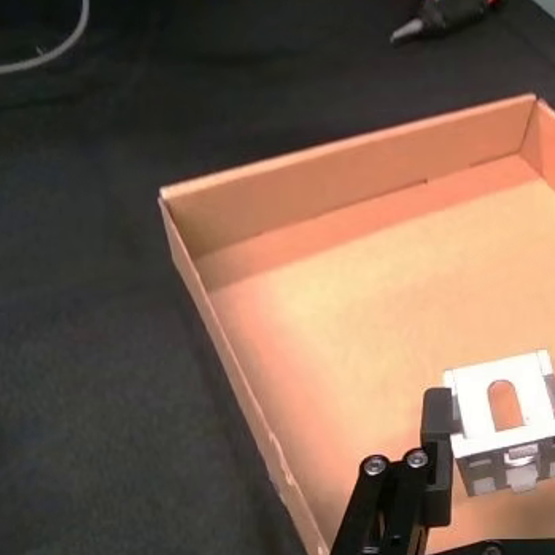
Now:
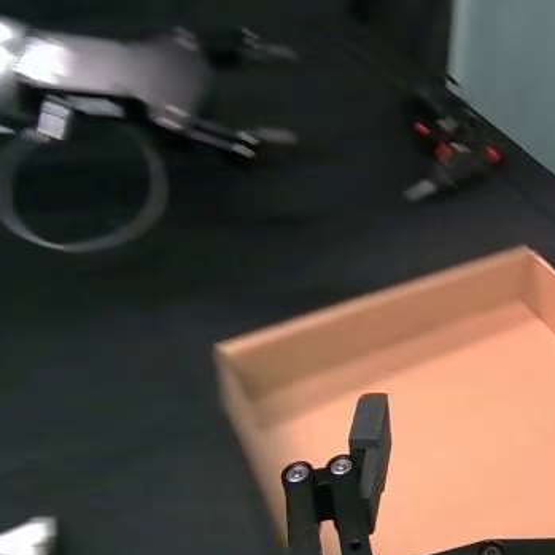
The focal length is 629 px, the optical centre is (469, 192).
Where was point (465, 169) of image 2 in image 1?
[459, 9]
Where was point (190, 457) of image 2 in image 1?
[126, 316]
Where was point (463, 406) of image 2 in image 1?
[453, 269]
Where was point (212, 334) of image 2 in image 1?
[155, 179]
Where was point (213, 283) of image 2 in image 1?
[159, 122]
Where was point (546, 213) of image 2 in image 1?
[550, 64]
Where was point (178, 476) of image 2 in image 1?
[112, 338]
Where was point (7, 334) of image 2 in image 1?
out of view
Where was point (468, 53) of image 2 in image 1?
out of view
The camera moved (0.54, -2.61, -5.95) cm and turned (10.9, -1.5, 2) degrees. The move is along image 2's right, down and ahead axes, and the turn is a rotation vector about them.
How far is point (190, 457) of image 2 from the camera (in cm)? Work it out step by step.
In image 1: (126, 316)
Lens distortion: small
Without the rotation = (126, 316) rotated by (-10.9, 1.5, -2) degrees = (134, 457)
Shift in x = 134 - 190 = -56 px
Pixels from centre = 134 - 469 = -335 px
Depth = (focal length · move right - pixels from centre · move ahead) / shift = (629 · 0.54 - (-335) · (-5.95)) / (-56) = (339.66 - 1993.25) / (-56) = -1653.59 / (-56) = 29.5 cm
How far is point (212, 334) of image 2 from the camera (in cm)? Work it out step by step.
In image 1: (155, 179)
Lens distortion: small
Without the rotation = (155, 179) rotated by (-10.9, 1.5, -2) degrees = (172, 310)
Shift in x = 172 - 212 = -40 px
Pixels from centre = 172 - 469 = -297 px
Depth = (focal length · move right - pixels from centre · move ahead) / shift = (629 · 0.54 - (-297) · (-5.95)) / (-40) = (339.66 - 1767.15) / (-40) = -1427.49 / (-40) = 35.7 cm
